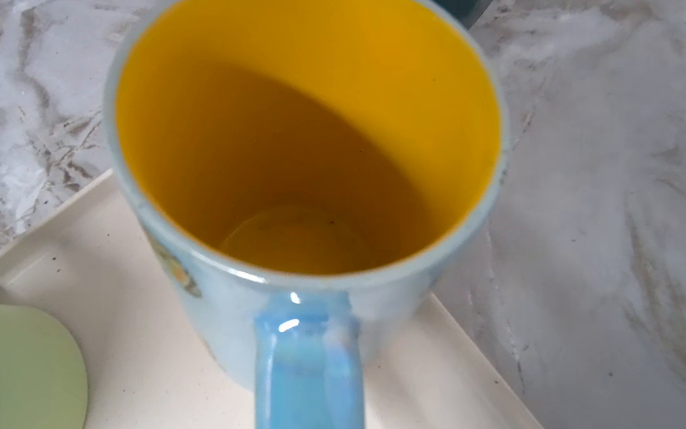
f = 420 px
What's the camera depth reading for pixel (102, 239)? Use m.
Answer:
0.203 m
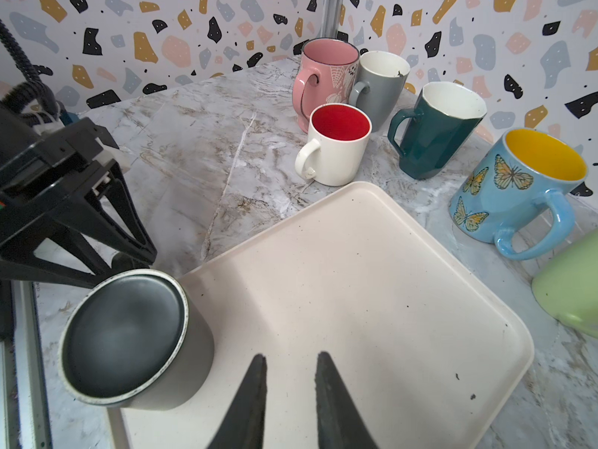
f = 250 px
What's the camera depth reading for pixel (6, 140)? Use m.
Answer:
0.138 m
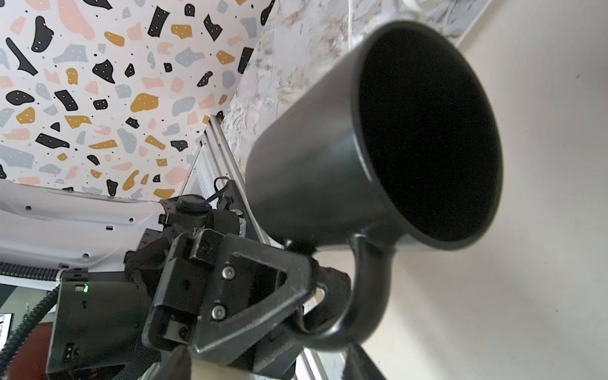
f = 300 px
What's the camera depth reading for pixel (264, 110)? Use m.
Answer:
0.526 m
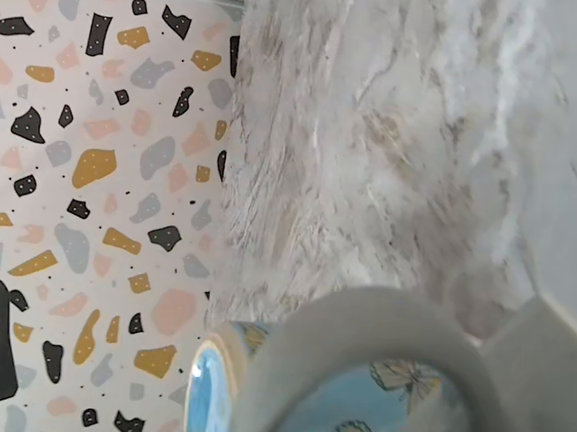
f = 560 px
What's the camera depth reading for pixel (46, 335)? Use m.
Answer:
0.709 m
